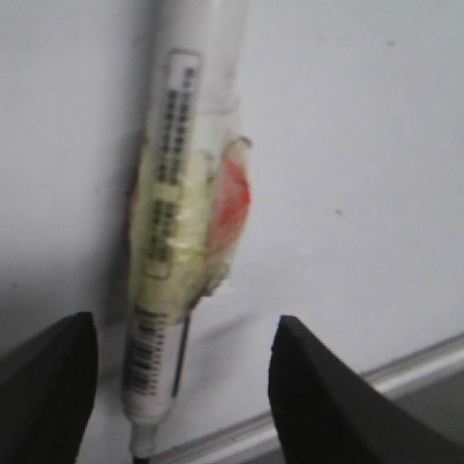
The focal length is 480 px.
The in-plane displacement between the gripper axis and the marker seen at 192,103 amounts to 0.1 cm to the right and 6.0 cm up.
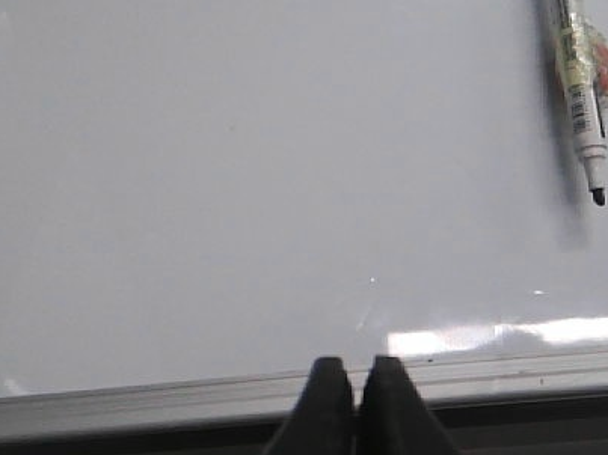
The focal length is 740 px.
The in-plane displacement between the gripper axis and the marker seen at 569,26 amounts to 10.4 cm to the right and 2.5 cm up.
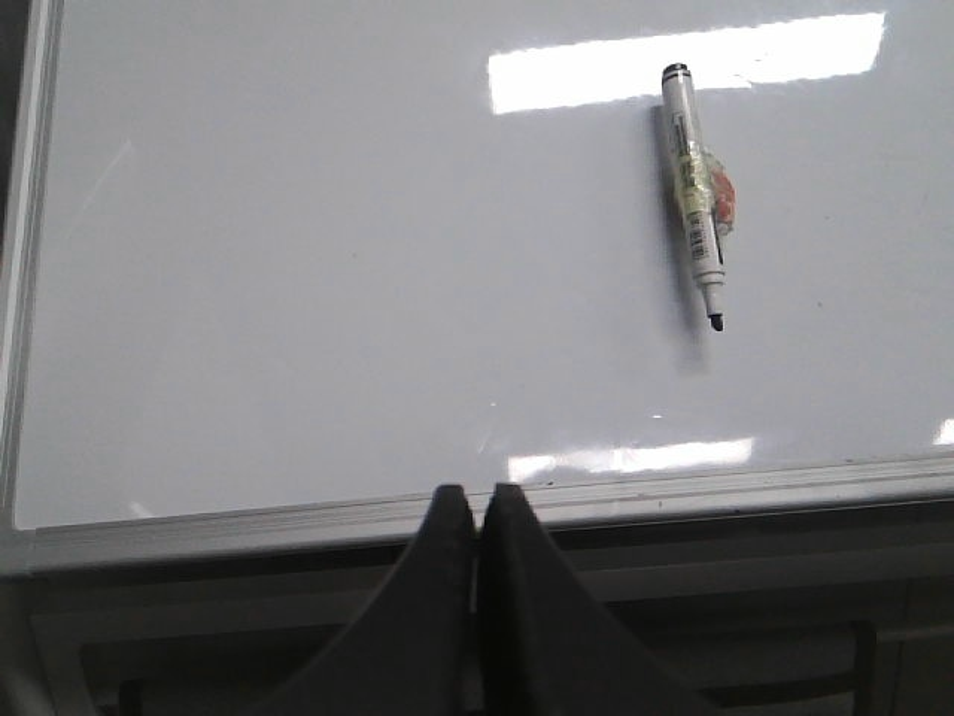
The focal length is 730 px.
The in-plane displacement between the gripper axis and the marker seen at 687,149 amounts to 10.4 cm to the right and 2.8 cm up.
